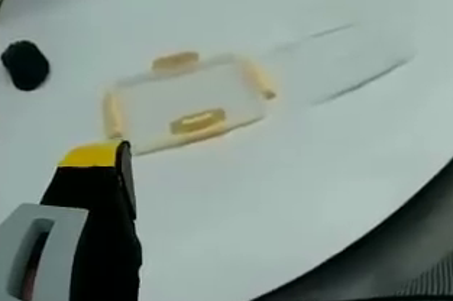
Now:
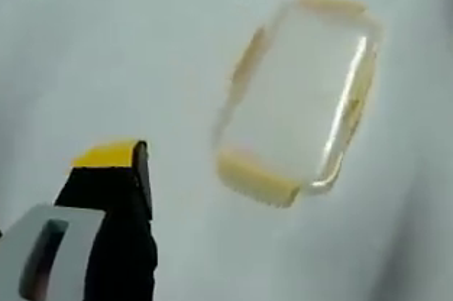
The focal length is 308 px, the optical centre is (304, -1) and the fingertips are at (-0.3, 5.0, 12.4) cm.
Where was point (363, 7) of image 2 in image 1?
[273, 96]
